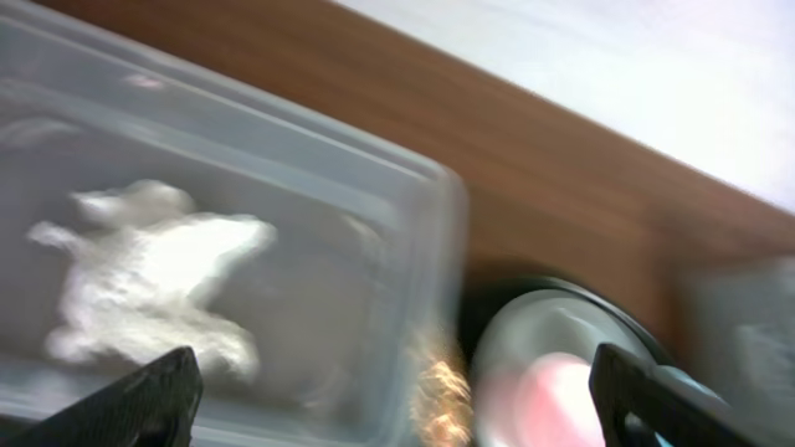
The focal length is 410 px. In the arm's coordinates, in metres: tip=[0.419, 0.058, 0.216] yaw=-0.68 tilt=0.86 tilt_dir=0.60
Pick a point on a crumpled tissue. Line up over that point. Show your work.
Crumpled tissue: at (148, 278)
Going straight down, the gripper lands at: (298, 369)
Gap right in the image ≈ -0.098 m
Gap up in the image ≈ 0.050 m
Image right, in the arm's axes = (cos(yaw), sin(yaw)) = (cos(-0.68), sin(-0.68)) = (0.778, -0.629)
Image up, in the arm's axes = (-sin(yaw), cos(yaw)) = (0.629, 0.778)
Move = gap right · image right + gap up · image up = -0.098 · (0.778, -0.629) + 0.050 · (0.629, 0.778) = (-0.045, 0.101) m
New position = tip + move = (0.419, 0.058) + (-0.045, 0.101) = (0.374, 0.159) m
Distance to move = √((-0.045)² + 0.101²) = 0.111 m
Lined up before the move (within 0.02 m)? 0.111 ≥ 0.02, so no
